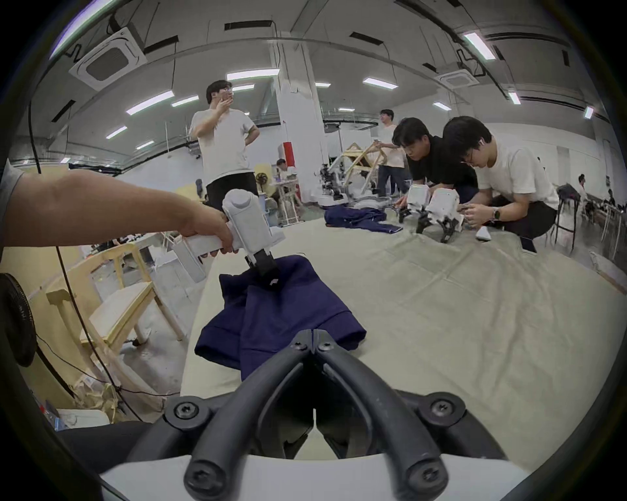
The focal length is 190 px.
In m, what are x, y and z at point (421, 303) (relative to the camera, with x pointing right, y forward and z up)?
(0.217, 0.326, -0.106)

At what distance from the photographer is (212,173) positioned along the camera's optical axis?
1.20 metres

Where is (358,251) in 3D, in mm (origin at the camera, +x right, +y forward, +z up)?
(148, 607, 0)

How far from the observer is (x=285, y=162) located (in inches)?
151.24

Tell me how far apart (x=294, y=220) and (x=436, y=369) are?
316.6 cm

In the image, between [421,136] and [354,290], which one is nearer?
[354,290]

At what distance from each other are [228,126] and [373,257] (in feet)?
4.94

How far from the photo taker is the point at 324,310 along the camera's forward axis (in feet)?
0.93

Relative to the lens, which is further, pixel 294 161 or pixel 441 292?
pixel 294 161

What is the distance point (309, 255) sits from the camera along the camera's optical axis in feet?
2.13

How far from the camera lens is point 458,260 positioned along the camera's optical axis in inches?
16.75

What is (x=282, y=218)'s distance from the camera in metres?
3.34

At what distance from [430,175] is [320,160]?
12.041ft

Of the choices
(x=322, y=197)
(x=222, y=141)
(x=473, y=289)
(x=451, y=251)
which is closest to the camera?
(x=473, y=289)

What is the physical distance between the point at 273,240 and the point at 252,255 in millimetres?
55

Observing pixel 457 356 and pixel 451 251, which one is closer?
pixel 457 356

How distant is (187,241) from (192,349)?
0.728ft

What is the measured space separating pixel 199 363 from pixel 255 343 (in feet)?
0.48

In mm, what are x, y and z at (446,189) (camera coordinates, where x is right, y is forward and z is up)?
(504, 566, 236)

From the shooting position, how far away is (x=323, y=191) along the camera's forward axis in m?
3.81

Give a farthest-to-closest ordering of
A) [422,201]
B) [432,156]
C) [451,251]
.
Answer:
[432,156], [422,201], [451,251]

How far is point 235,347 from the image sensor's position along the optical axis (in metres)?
0.24

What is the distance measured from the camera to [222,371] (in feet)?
0.81
